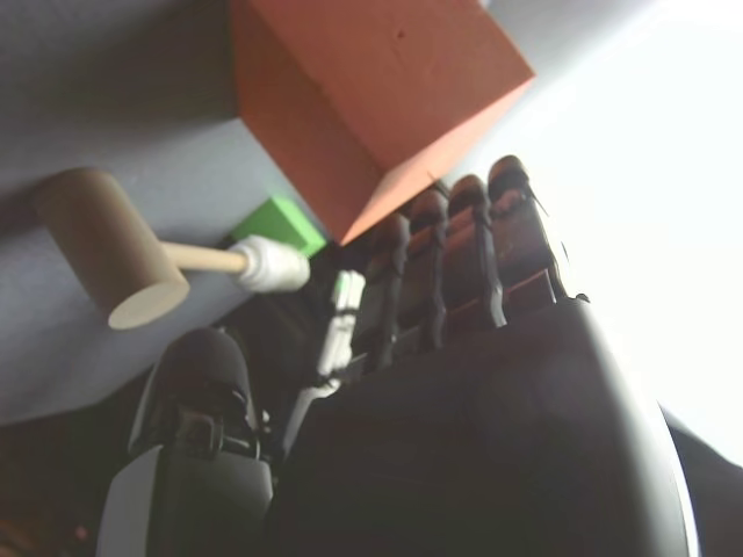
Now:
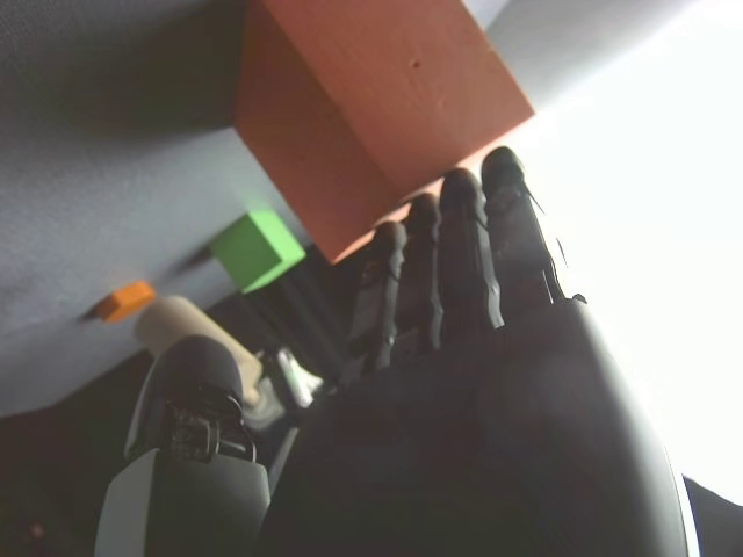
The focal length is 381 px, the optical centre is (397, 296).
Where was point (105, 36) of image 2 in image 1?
[89, 29]
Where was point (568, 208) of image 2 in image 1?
[593, 186]
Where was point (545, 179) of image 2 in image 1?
[567, 156]
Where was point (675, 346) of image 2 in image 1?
[715, 327]
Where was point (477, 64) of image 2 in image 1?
[468, 29]
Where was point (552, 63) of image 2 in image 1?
[566, 32]
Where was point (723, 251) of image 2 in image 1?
out of view
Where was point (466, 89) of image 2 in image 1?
[455, 56]
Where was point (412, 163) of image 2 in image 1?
[399, 134]
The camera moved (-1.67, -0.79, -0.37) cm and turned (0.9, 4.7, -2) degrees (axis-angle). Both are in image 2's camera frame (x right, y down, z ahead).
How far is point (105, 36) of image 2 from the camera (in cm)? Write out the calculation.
Match in image 1: (89, 29)
Lens distortion: too large to triangulate
Estimated depth ≈ 12.9 cm
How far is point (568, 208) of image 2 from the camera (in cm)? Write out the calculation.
Match in image 1: (593, 186)
Lens distortion: small
With the camera's turn undone = (593, 186) rotated by (-0.9, -4.7, 2) degrees = (558, 203)
Shift in x = 558 - 568 = -10 px
Pixels from centre = 558 - 397 = 161 px
Depth = (focal length × move right - pixels from centre × move ahead) / shift = (381 × (-1.67) - 161 × (-0.37)) / (-10) = (-636.27 - (-59.57)) / (-10) = -576.7 / (-10) = 57.7 cm
